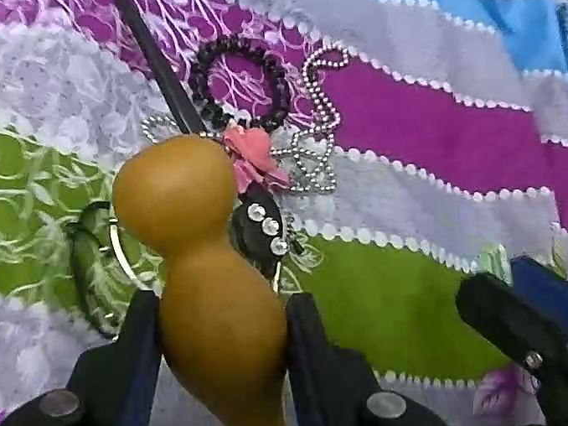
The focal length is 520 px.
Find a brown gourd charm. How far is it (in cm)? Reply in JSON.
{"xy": [221, 319], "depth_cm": 10.3}
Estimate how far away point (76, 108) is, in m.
0.202
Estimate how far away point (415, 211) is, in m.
0.256
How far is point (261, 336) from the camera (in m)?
0.104
